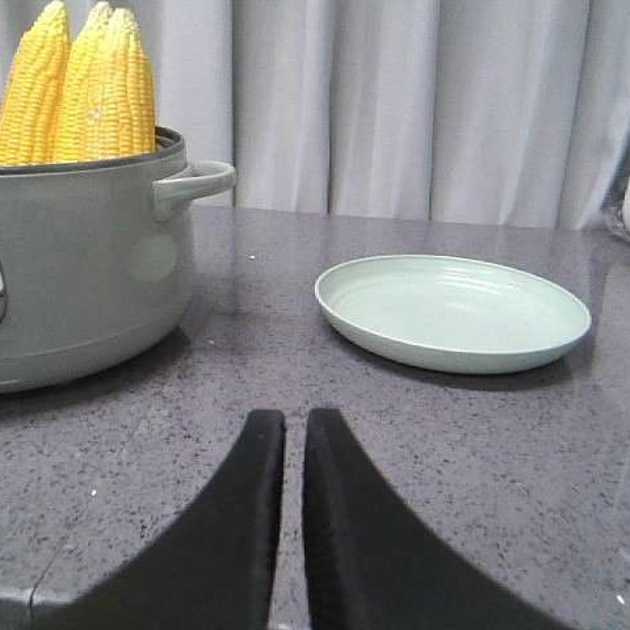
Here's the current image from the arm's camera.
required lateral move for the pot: left
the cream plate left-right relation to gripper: right
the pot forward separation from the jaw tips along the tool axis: 21.5cm
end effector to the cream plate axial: 35.9cm
